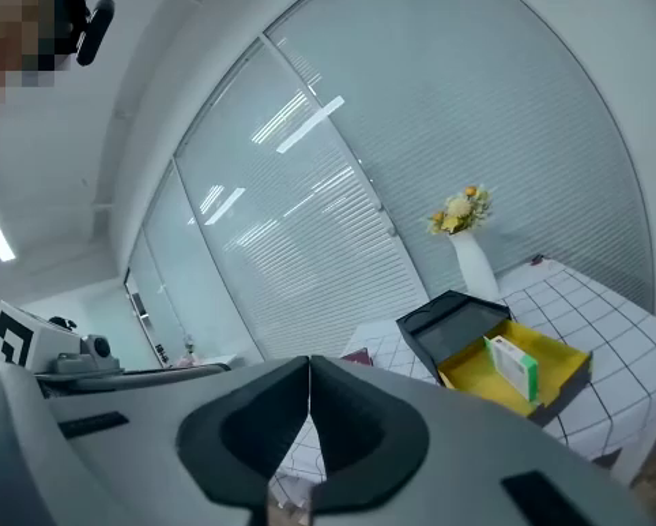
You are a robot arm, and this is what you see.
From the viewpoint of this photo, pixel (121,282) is 105 inches away.
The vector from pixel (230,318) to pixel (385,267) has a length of 44 inches.
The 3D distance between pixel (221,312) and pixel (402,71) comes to 69 inches.
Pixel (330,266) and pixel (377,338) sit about 15 inches from each other.
